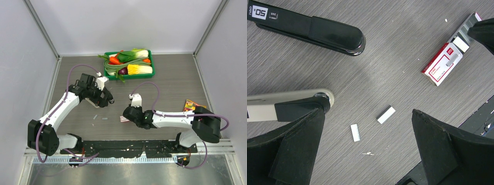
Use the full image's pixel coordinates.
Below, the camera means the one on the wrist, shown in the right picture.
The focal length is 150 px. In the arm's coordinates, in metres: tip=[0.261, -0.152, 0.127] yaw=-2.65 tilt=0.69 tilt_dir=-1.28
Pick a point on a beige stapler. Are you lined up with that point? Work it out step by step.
Beige stapler: at (286, 104)
Spot straight below the gripper: (357, 90)
Offset right in the image ≈ -0.094 m
Offset up in the image ≈ -0.004 m
Image right, in the arm's axes = (cos(yaw), sin(yaw)) = (cos(-2.65), sin(-2.65)) = (-0.882, -0.472)
Image up, in the arm's axes = (-sin(yaw), cos(yaw)) = (0.472, -0.882)
Move = offset right × image right + offset up × image up = -0.094 × (-0.882, -0.472) + (-0.004) × (0.472, -0.882) = (0.081, 0.048) m
Goal = tip + move = (0.261, -0.152) + (0.081, 0.048) = (0.342, -0.104) m
Distance to move = √(0.081² + 0.048²) = 0.094 m
Lined up (within 0.02 m)? 0.094 ≥ 0.02, so no
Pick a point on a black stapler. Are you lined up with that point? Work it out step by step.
Black stapler: at (309, 27)
Spot straight below the gripper: (357, 90)
Offset right in the image ≈ -0.058 m
Offset up in the image ≈ 0.088 m
Image right, in the arm's axes = (cos(yaw), sin(yaw)) = (cos(-2.65), sin(-2.65)) = (-0.882, -0.472)
Image up, in the arm's axes = (-sin(yaw), cos(yaw)) = (0.472, -0.882)
Move = offset right × image right + offset up × image up = -0.058 × (-0.882, -0.472) + 0.088 × (0.472, -0.882) = (0.093, -0.050) m
Goal = tip + move = (0.261, -0.152) + (0.093, -0.050) = (0.354, -0.202) m
Distance to move = √(0.093² + (-0.050)²) = 0.106 m
Lined up (within 0.02 m)? 0.106 ≥ 0.02, so no
